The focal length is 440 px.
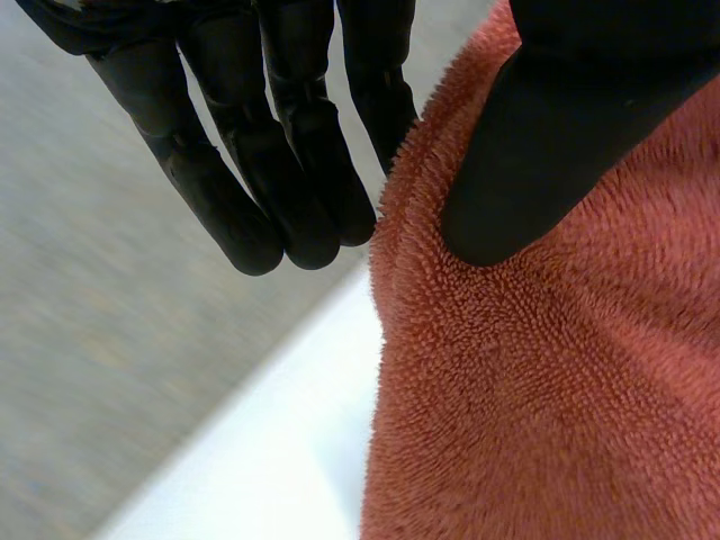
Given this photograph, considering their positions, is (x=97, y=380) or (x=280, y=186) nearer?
(x=280, y=186)

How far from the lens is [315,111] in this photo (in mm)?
129

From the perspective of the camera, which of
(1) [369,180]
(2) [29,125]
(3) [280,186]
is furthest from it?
(1) [369,180]

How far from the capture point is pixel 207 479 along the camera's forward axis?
17.62 inches

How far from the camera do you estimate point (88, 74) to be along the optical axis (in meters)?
0.451

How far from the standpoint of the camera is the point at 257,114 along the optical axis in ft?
0.390

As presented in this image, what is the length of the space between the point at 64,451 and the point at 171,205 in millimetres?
293

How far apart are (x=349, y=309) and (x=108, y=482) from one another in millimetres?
337

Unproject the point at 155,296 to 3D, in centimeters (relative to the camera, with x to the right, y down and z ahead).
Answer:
(-23.3, 2.6, 50.1)

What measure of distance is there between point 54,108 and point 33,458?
1.201 feet

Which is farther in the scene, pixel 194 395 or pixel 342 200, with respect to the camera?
pixel 194 395

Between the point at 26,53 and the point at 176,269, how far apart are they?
252mm

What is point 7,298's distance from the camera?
0.440 meters

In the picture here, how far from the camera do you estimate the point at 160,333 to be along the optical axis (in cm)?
50.6

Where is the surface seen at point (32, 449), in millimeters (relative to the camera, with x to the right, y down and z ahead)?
(-348, 186, 463)

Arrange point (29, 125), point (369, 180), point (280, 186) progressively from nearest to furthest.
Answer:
point (280, 186)
point (29, 125)
point (369, 180)

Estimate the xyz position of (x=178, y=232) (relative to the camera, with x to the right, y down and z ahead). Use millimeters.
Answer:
(-210, -48, 505)

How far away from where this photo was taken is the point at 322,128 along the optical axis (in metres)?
0.129

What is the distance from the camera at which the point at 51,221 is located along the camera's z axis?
0.450 m

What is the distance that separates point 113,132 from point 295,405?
348 millimetres

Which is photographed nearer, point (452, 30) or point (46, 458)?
point (46, 458)

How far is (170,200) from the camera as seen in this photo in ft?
1.634

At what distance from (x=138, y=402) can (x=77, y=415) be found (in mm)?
61
